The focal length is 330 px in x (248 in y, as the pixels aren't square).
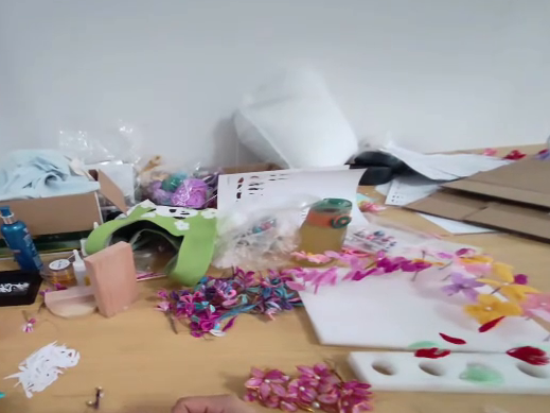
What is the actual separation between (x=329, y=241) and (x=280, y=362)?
31.4 centimetres

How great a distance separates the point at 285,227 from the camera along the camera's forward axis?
0.672 m

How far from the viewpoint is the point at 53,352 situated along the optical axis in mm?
359

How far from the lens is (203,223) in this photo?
643 millimetres

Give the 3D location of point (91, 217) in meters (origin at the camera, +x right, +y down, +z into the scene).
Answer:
(-0.341, 0.013, 0.593)

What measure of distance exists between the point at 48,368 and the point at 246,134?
0.996m

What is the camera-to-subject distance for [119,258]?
1.411 ft

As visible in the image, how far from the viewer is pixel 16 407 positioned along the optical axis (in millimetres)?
271

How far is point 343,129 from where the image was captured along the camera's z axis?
120.0 cm

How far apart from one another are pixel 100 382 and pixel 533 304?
0.566 m

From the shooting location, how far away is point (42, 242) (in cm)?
59.2

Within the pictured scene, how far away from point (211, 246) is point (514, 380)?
16.04 inches

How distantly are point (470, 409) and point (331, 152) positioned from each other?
0.874 metres

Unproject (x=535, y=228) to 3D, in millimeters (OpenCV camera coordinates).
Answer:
(459, 77, 898)

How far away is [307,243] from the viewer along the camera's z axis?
66.1 centimetres

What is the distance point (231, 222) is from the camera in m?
0.624

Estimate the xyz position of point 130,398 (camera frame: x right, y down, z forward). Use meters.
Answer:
(-0.152, 0.301, 0.325)

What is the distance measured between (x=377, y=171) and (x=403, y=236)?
401 millimetres
